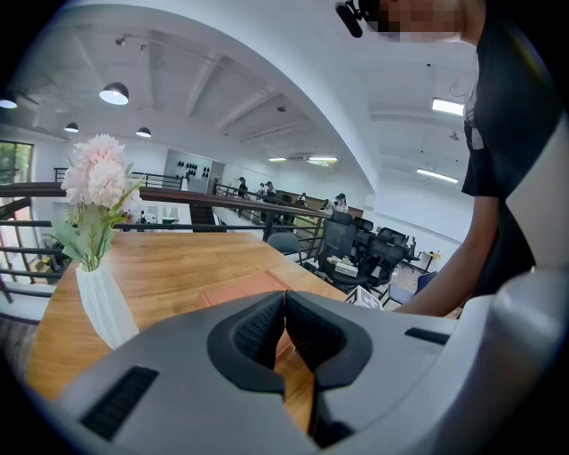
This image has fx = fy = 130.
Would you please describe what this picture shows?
A gripper with dark jaws reaches over a wooden table holding a white vase of pale pink flowers, with a person in a dark shirt standing at the right and an open office with chairs and people in the background.
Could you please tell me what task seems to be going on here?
Using a gripper at a wooden table
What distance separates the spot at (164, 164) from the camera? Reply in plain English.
The depth of the spot at (164, 164) is 4.19 metres.
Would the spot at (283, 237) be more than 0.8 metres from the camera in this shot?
yes
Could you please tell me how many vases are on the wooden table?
One vase
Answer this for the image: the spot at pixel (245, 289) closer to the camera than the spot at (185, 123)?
yes
